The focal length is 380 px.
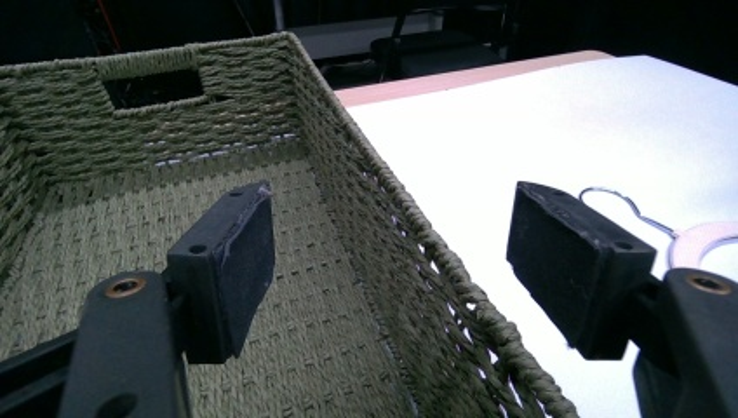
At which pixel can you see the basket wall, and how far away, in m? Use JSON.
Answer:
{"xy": [409, 253], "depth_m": 0.174}

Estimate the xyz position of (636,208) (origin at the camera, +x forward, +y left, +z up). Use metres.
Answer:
(0.346, -0.246, 0.001)

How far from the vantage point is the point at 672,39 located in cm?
102.4

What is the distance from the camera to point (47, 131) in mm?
334

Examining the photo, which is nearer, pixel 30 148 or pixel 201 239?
pixel 201 239

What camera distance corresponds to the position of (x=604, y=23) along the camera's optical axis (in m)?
1.188

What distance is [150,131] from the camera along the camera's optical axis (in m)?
0.364

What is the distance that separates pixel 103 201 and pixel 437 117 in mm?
374

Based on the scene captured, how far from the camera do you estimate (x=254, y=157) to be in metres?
0.400

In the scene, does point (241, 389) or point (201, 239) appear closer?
point (201, 239)

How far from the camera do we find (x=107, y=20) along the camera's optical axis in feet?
5.142

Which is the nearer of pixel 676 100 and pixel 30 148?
pixel 30 148

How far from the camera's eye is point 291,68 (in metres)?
0.371

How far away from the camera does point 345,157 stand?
0.788 ft

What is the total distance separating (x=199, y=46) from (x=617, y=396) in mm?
409

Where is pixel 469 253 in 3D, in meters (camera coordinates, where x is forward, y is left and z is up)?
(0.304, -0.080, -0.035)

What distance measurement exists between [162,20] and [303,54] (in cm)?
173.7

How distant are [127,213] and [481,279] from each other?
0.309 metres
